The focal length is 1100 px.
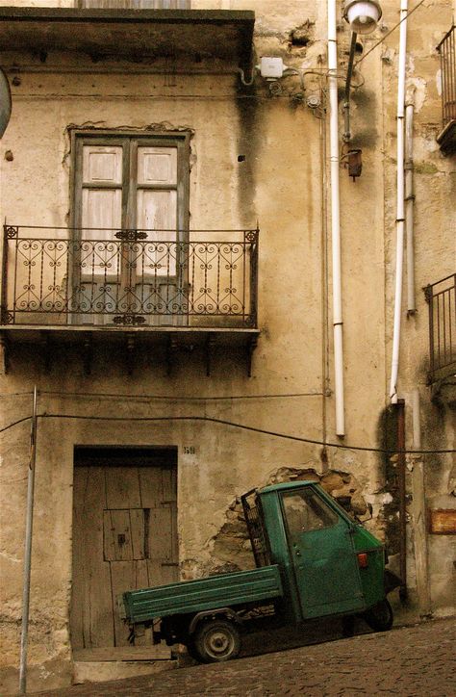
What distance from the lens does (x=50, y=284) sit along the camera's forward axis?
12.2 metres

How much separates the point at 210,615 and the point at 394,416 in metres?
3.34

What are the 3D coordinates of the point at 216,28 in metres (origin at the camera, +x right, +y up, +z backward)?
(-0.12, 3.54, -12.15)

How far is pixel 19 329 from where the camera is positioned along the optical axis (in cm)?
1142

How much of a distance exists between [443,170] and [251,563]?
5.00 meters

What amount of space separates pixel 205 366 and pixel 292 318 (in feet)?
3.68

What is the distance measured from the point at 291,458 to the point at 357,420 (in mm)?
843

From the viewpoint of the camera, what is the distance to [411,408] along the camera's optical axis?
480 inches

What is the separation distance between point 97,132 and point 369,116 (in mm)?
3162

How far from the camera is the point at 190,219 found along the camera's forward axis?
12.5 meters

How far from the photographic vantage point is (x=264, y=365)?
1220 centimetres

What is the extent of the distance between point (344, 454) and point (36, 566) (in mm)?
3540

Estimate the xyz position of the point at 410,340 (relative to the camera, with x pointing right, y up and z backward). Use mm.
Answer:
(2047, 92, -12328)

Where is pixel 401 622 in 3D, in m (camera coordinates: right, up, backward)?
(1.84, -2.89, -11.61)

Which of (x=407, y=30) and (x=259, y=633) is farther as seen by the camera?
(x=407, y=30)

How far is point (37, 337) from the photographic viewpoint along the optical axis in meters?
11.8

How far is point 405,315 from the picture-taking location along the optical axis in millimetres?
12383

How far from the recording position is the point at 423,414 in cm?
1219

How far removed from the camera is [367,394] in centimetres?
1219
